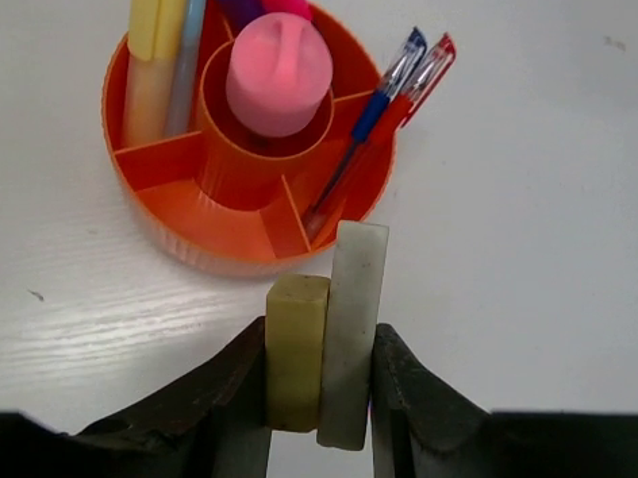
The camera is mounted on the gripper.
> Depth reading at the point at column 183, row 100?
28.3 cm
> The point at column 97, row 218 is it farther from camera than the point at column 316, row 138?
Yes
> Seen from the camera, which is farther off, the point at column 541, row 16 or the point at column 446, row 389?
The point at column 541, row 16
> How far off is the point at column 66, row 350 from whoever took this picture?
31.4 cm
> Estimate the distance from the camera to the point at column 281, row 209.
28.6 cm
